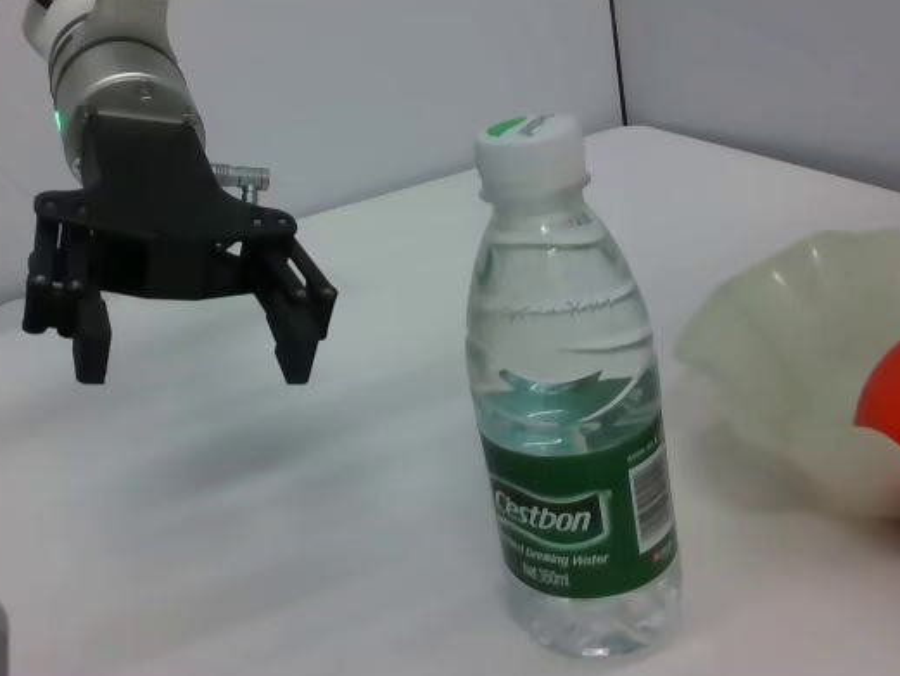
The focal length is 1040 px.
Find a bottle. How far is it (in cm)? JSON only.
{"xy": [577, 424], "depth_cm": 31.7}
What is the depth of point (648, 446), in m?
0.33
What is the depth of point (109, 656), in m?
0.41
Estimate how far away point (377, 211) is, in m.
0.88
